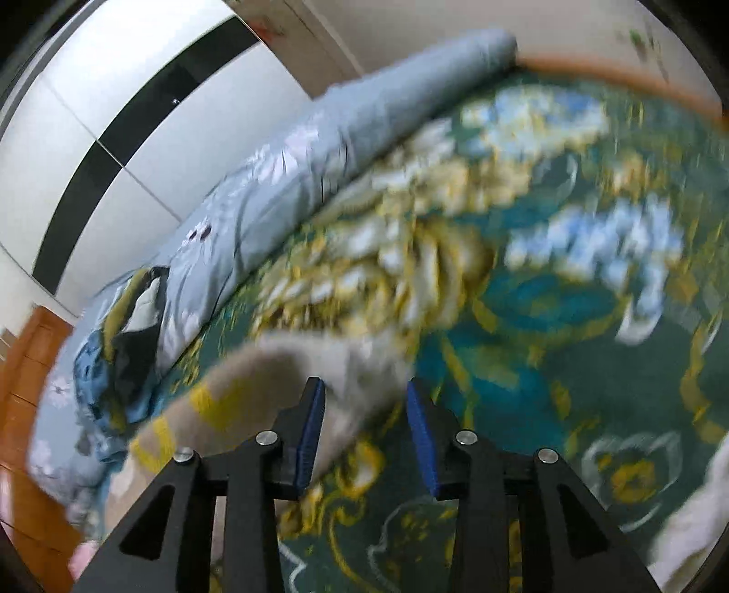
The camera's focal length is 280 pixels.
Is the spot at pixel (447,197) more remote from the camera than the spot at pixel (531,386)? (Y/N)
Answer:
Y
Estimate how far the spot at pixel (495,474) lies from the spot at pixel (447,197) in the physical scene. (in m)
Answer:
0.215 m
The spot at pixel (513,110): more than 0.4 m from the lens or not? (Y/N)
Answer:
N
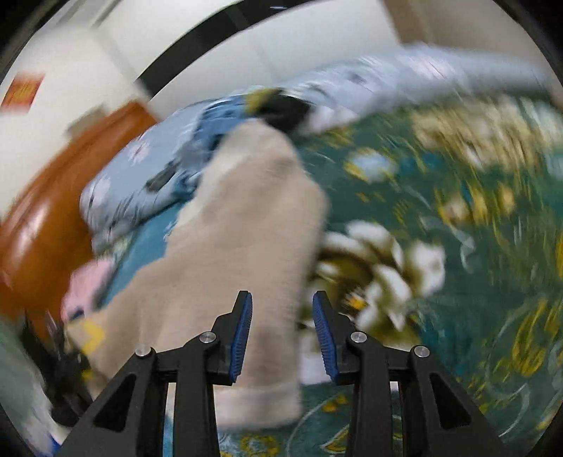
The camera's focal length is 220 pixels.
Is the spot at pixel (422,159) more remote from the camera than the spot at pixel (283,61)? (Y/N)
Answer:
N
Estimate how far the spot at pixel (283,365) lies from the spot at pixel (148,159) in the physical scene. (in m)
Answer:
1.084 m
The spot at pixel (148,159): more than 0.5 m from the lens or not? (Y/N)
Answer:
Y
